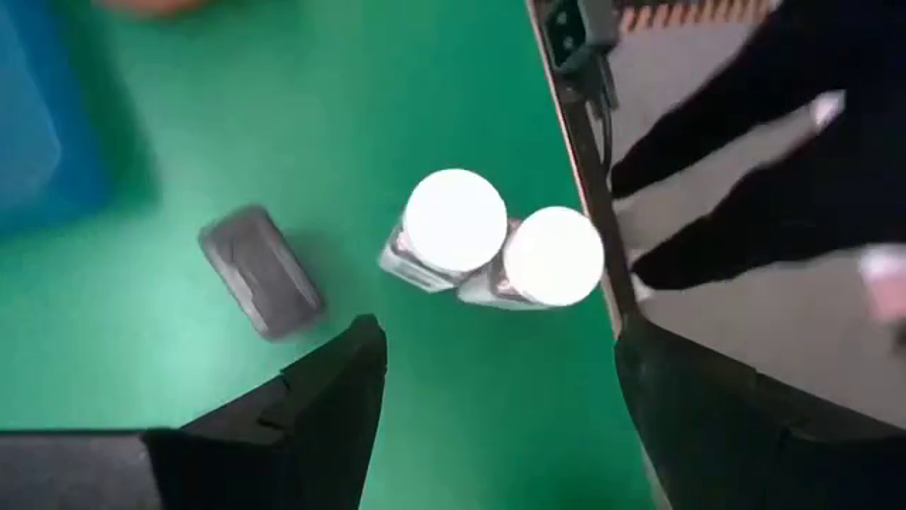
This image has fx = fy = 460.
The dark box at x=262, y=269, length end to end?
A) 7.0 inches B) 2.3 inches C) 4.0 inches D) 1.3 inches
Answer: B
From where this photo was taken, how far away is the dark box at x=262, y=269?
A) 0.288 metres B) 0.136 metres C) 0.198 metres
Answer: C
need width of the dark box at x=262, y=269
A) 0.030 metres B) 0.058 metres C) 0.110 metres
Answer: A
